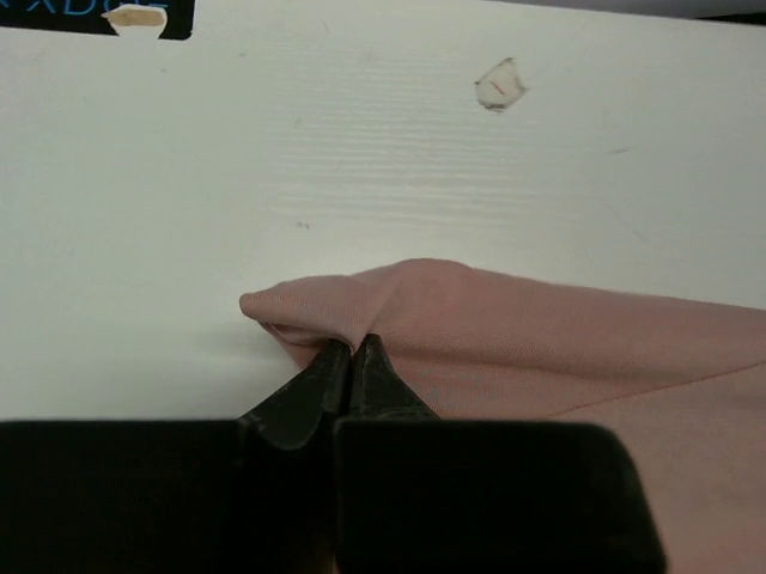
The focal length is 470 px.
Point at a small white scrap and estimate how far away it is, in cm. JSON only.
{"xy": [500, 89], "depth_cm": 23.9}
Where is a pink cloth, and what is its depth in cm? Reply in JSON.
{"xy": [666, 371], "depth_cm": 20.4}
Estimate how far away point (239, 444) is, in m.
0.038
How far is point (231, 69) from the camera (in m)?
0.226
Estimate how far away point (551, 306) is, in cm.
20.4
